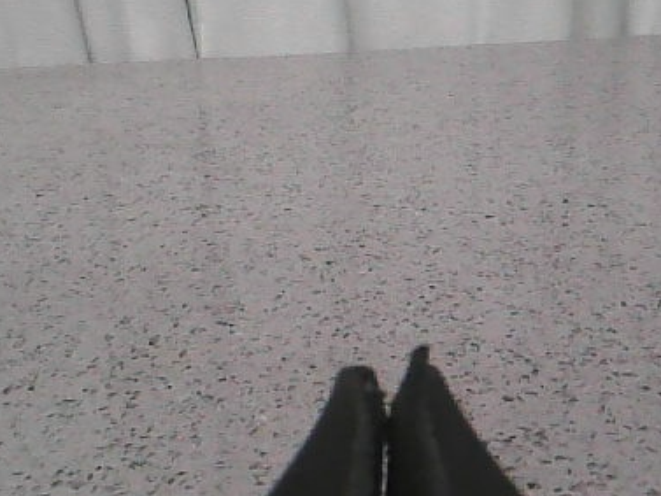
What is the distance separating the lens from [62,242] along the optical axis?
36.1 centimetres

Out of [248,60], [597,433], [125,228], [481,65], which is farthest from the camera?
[248,60]

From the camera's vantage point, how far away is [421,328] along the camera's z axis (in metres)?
0.287

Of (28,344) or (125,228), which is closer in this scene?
(28,344)

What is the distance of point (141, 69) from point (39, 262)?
265mm

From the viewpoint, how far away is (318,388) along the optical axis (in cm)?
26.3

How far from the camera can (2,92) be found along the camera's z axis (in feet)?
1.805

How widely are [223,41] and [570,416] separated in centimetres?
41.8

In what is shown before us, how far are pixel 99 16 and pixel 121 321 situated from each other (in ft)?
1.125

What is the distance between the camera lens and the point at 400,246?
1.110ft

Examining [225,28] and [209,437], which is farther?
[225,28]

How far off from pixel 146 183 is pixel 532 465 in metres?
0.246

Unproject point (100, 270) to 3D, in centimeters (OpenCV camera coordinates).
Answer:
(-8.7, 0.8, 33.8)

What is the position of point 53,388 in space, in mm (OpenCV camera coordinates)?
(-84, 42, 274)

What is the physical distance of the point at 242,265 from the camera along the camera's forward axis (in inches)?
13.15

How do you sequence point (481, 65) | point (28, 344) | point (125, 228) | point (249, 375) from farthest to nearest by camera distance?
point (481, 65) > point (125, 228) > point (28, 344) > point (249, 375)

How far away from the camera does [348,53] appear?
593mm

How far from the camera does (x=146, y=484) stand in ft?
0.766

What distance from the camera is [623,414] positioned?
0.795 ft

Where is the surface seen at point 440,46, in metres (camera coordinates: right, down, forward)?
(0.077, -0.141, 0.594)

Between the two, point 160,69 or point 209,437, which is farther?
point 160,69

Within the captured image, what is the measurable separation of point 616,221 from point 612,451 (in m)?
0.139

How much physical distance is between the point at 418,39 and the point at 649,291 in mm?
347
